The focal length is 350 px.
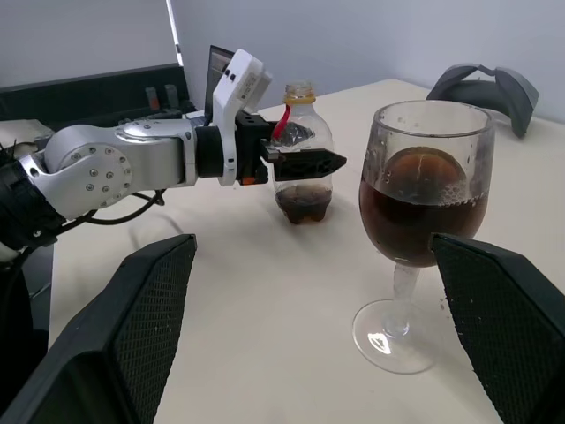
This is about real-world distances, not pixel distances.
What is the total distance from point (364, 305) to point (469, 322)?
213 millimetres

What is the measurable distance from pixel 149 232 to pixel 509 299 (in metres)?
0.38

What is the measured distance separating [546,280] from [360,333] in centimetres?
21.3

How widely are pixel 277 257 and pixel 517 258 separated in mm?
279

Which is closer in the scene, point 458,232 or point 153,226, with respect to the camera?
point 458,232

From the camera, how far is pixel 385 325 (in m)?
0.27

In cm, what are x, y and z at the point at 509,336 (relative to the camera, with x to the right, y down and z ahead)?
(4.6, 2.5, 6.9)

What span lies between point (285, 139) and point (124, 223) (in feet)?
0.73

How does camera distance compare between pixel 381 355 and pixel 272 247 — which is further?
pixel 272 247

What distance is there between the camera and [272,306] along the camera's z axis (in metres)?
0.29

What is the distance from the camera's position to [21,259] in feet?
0.88

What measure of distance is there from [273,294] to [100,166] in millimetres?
176

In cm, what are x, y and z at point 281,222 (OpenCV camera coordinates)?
(0.2, 1.2, 39.4)

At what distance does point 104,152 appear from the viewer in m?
0.26

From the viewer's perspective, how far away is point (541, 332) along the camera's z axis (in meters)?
0.06

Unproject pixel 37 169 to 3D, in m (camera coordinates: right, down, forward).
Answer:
(-0.176, -0.031, 0.246)

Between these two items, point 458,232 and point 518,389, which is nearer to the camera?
point 518,389

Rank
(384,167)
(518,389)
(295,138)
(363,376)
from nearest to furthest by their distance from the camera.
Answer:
(518,389) → (384,167) → (363,376) → (295,138)

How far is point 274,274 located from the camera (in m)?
0.33

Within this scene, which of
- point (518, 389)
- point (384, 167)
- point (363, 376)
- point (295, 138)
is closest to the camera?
point (518, 389)

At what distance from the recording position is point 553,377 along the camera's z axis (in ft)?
0.19

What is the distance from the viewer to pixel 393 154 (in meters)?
0.17

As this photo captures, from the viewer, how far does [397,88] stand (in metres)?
0.78
